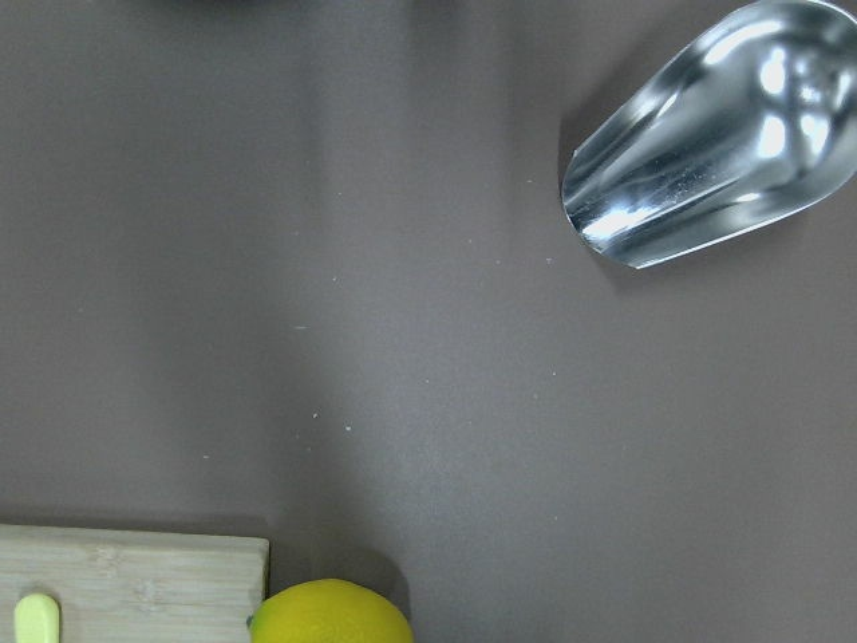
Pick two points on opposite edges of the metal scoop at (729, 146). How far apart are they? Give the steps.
Actual size ≈ 9.5 cm
Edges: (672, 60), (778, 219)
Size in pixels = √((778 − 672)² + (219 − 60)²) = 191 px
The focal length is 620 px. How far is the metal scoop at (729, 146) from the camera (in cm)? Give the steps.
Distance from the camera = focal length × actual size / size in pixels = 620 × 9.5 / 191 = 30.8 cm
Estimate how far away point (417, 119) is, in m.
0.32
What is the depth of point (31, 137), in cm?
31.0
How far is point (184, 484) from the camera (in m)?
0.35
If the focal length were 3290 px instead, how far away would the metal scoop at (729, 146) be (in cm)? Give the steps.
Distance from the camera = focal length × actual size / size in pixels = 3290 × 9.5 / 191 = 163.6 cm
